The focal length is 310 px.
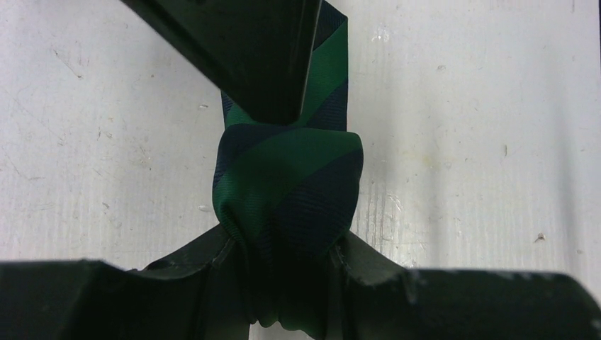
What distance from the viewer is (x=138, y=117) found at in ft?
0.529

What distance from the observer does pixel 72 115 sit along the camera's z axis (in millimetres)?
160

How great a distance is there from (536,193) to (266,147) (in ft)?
0.500

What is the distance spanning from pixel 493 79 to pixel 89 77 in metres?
0.221

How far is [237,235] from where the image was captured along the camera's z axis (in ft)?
0.322

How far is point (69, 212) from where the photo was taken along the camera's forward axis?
15.6 centimetres

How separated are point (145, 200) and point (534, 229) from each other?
0.207 m

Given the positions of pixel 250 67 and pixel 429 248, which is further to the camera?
pixel 429 248

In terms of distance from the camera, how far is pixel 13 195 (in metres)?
0.156

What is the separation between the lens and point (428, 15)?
0.563 ft

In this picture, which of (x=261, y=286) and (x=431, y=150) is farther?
(x=431, y=150)

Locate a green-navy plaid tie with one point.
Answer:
(287, 191)

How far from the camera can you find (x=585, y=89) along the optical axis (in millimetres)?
171

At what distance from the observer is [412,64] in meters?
0.169

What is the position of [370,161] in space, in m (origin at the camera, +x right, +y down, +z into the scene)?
(0.038, -0.006, 0.164)

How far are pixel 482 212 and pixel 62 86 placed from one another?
9.23 inches

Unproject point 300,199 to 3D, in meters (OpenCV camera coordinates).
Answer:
(0.001, 0.009, 0.110)

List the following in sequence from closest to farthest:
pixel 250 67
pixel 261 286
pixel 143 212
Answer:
pixel 250 67 < pixel 261 286 < pixel 143 212
